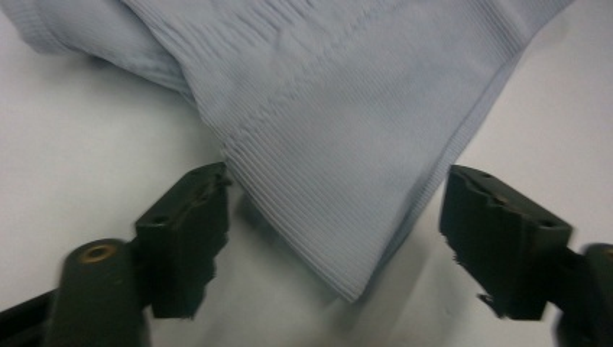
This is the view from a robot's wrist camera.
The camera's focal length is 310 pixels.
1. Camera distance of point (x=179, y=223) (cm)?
about 6.3cm
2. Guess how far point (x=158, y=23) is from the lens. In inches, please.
about 3.7in
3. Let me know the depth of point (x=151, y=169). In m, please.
about 0.112m
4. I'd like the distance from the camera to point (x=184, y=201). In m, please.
about 0.070m
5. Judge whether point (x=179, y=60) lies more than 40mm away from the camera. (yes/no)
yes
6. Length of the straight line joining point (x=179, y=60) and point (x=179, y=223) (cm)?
about 5.4cm
